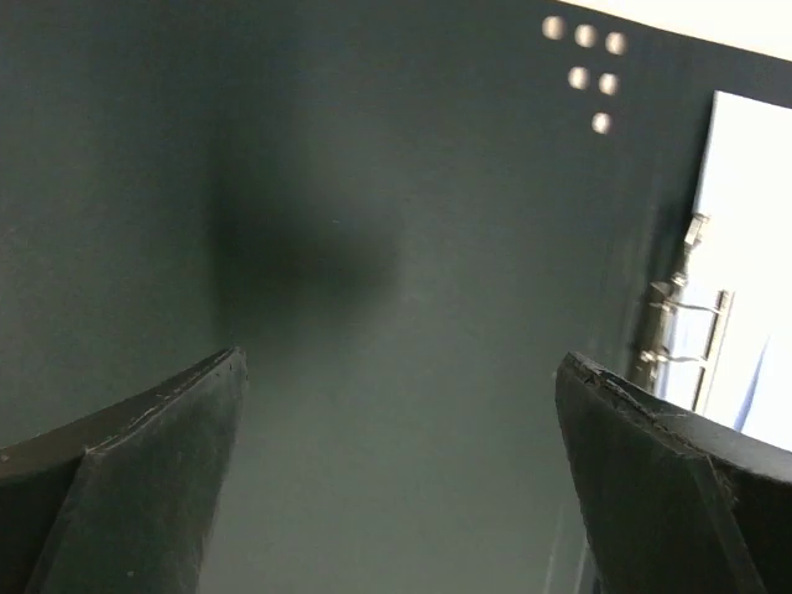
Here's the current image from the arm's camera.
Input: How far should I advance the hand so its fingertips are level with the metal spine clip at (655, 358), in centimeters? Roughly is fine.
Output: 6
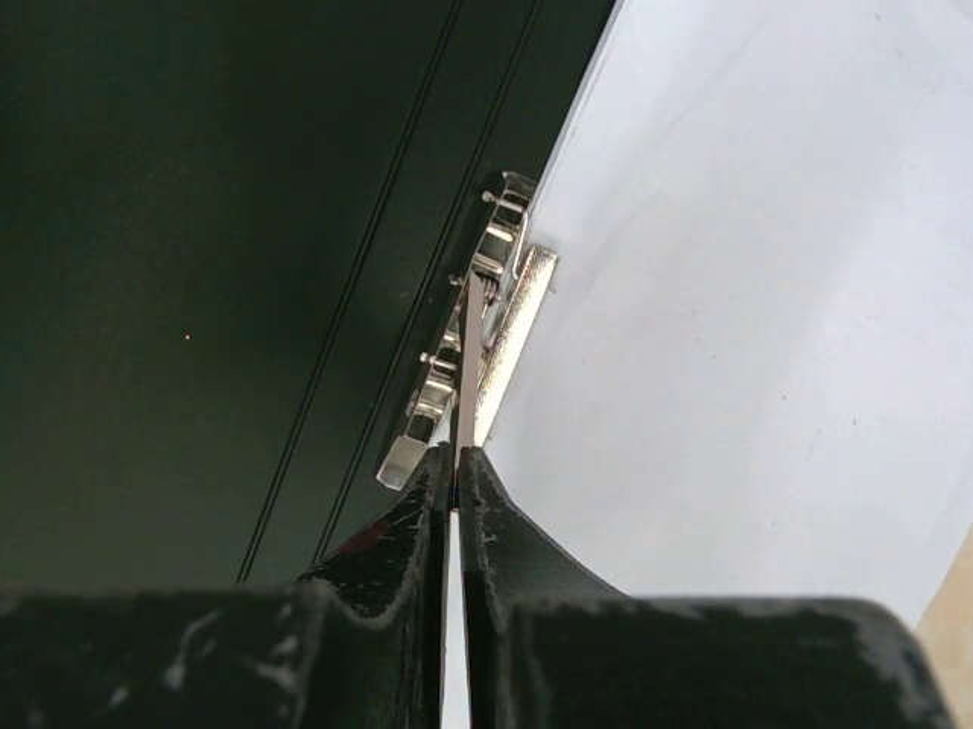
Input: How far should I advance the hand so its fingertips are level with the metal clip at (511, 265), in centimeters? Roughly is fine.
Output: 7
